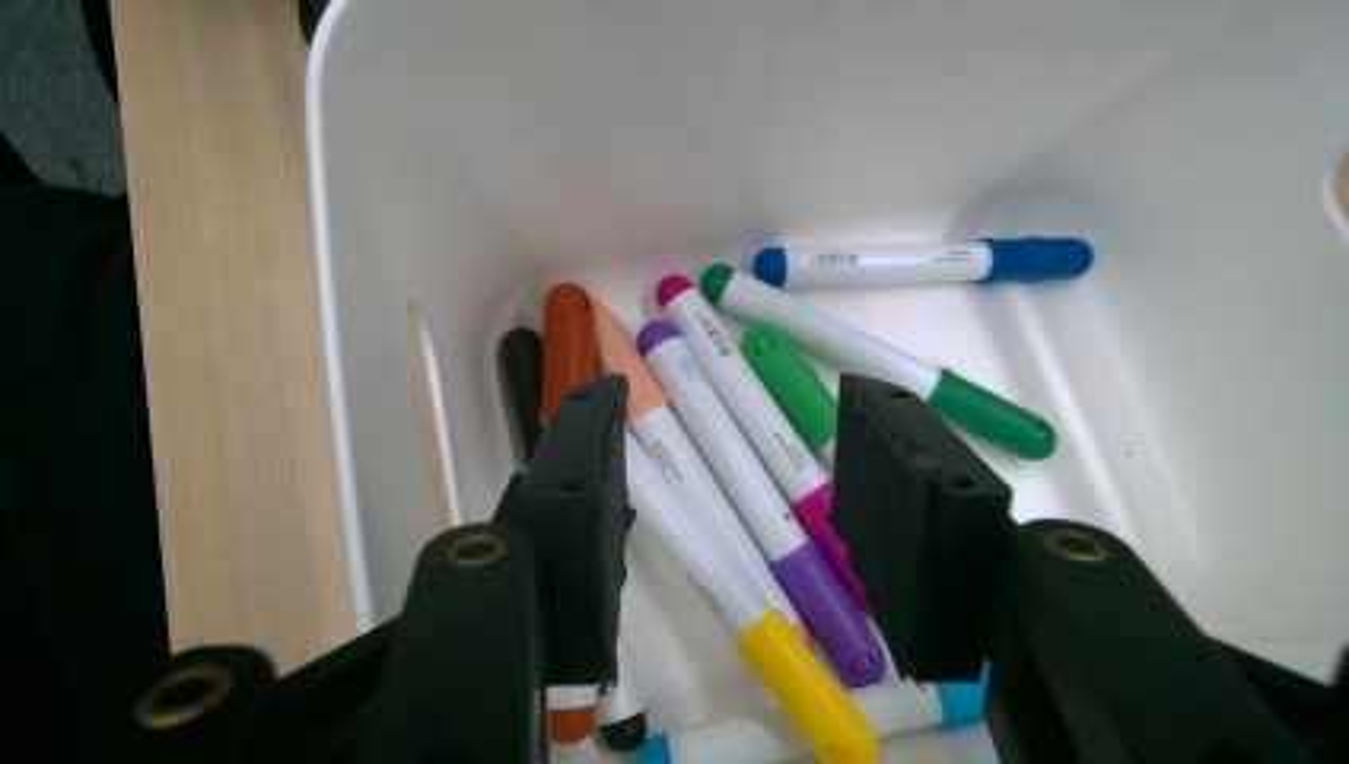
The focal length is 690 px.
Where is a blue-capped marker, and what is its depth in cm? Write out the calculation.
Position in the image: (1032, 259)
Edges: (755, 270), (1092, 257)
Size in the image = sqrt((1092 - 755)^2 + (270 - 257)^2) = 337 px
Physical size: about 13.1 cm
Distance = focal length * physical size / size in the image = 690 * 13.1 / 337 = 26.8 cm
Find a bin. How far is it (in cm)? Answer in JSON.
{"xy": [596, 144], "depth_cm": 17.9}
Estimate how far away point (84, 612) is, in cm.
23.5
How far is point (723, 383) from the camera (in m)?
0.233
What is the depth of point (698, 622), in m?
0.223
